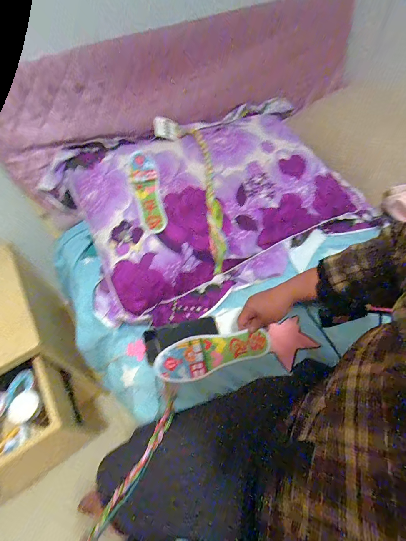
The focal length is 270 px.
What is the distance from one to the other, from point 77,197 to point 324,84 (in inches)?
28.85

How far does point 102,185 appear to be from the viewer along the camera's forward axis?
0.620 m

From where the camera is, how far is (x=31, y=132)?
0.602 metres

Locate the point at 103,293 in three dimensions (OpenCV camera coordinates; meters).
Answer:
(-0.224, 0.052, 0.597)

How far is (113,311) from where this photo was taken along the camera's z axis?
1.940 ft

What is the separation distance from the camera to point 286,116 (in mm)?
968

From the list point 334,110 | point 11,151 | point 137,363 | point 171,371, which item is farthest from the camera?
point 334,110

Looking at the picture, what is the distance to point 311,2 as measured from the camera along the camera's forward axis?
46.4 centimetres

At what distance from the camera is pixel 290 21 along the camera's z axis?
1.875ft

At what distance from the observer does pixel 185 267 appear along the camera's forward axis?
1.958ft

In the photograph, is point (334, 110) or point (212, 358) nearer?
point (212, 358)

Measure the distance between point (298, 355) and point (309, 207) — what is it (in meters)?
0.391

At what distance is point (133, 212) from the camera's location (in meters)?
0.603

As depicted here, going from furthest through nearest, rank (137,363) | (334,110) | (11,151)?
(334,110), (11,151), (137,363)

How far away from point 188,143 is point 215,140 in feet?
0.248

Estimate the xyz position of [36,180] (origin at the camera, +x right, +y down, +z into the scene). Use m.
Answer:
(-0.405, -0.218, 0.645)

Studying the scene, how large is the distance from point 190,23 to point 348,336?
33.31 inches

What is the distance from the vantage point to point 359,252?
1.229 ft

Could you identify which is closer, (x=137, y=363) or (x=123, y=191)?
(x=137, y=363)

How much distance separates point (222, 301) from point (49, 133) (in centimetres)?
56.0

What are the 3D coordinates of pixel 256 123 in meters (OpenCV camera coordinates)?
(0.158, -0.435, 0.791)

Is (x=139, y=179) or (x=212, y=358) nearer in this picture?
(x=212, y=358)

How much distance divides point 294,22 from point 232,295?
23.90 inches
